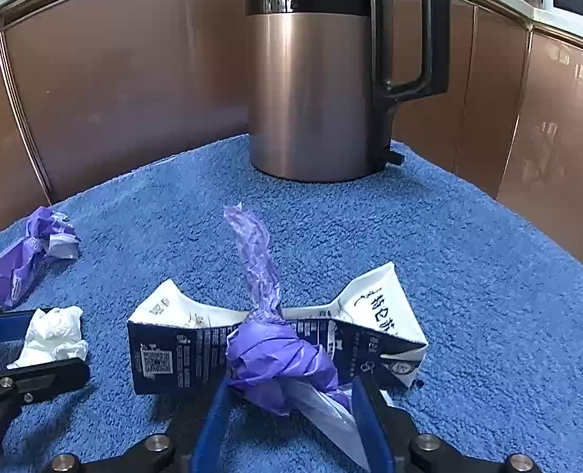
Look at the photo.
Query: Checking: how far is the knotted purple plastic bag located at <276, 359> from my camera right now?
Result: ~0.103 metres
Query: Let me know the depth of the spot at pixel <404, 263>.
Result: ~0.208 metres
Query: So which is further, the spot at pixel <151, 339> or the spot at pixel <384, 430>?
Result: The spot at pixel <151, 339>
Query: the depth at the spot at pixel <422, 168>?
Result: ~0.331 metres
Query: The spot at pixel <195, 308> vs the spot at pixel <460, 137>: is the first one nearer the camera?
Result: Yes
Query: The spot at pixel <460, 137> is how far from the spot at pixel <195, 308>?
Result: ~0.810 metres
